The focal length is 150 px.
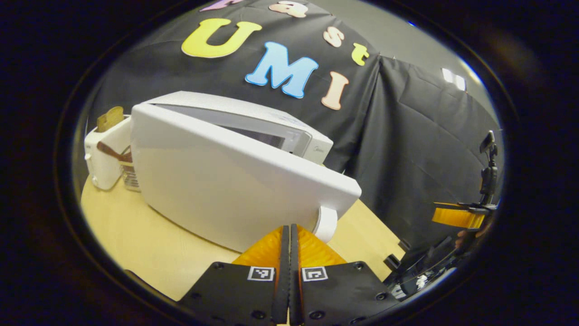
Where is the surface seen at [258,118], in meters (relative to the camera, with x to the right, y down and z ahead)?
(-0.067, -0.110, 0.269)

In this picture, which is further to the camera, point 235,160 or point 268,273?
point 235,160

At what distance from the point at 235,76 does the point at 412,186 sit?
1.39 metres

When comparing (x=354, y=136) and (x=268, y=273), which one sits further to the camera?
(x=354, y=136)

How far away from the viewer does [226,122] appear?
0.24m

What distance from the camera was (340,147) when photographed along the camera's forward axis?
111.5 centimetres

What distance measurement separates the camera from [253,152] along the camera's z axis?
136mm

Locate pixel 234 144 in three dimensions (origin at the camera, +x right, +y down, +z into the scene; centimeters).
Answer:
(-5.5, -2.5, 13.2)

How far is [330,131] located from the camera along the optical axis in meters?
1.00

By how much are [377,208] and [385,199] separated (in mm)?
108

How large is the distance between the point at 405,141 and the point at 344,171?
0.61m

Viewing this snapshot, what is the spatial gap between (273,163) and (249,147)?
3.0 cm

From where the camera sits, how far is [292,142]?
13.10 inches

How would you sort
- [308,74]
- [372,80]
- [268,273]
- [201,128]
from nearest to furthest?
[268,273] → [201,128] → [308,74] → [372,80]

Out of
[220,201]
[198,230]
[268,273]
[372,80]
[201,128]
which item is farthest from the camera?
[372,80]

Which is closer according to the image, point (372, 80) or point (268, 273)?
point (268, 273)

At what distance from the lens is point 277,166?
141 mm

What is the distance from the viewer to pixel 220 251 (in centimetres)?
24.0

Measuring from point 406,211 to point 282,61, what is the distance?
1433 millimetres

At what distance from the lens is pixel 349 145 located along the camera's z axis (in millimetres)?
1113

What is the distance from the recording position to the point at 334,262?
0.257 feet

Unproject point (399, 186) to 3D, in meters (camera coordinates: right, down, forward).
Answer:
(0.821, 0.166, 0.865)

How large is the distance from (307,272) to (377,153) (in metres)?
1.15
